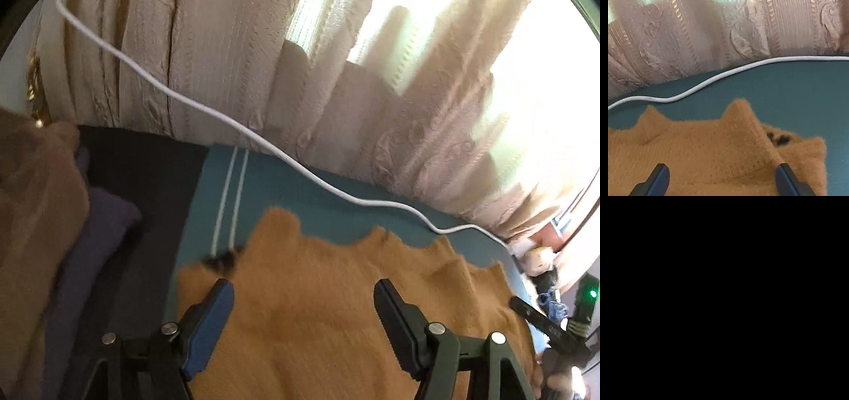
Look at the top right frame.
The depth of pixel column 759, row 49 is 310 mm.
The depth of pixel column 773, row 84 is 245 mm.
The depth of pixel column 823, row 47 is 304 mm.
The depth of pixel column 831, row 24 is 272 mm.
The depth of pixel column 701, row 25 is 290 mm.
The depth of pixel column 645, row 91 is 298 mm.
